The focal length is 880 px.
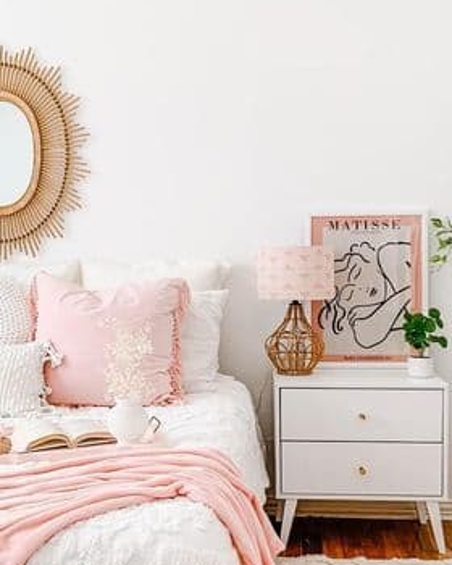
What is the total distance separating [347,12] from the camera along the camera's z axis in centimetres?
376

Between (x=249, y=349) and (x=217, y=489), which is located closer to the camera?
(x=217, y=489)

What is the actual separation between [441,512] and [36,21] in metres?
2.71

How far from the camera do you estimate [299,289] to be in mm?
3354

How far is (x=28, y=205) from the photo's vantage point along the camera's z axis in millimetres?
3839

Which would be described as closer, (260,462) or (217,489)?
(217,489)

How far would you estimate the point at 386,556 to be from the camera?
10.7 feet

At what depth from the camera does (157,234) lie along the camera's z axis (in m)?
3.81

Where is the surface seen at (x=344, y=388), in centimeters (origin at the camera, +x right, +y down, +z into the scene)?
(45, 40, 331)

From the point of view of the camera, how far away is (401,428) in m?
3.30

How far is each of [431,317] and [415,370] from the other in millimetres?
234

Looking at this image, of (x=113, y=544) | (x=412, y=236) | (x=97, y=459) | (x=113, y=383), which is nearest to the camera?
(x=113, y=544)

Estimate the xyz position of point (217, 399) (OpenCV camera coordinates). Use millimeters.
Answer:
(-31, 412, 3088)

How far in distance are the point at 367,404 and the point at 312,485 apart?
37 centimetres

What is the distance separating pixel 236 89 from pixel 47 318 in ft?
4.28

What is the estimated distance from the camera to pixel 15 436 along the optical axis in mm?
2389

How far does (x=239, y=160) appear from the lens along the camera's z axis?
12.4ft

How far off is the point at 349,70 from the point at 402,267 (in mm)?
843

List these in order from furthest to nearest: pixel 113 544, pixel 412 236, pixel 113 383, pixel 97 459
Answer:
1. pixel 412 236
2. pixel 113 383
3. pixel 97 459
4. pixel 113 544

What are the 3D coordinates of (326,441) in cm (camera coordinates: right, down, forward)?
(38, 60, 333)

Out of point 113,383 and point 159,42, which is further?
point 159,42

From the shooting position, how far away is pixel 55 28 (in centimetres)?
385

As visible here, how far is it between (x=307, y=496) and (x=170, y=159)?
152cm
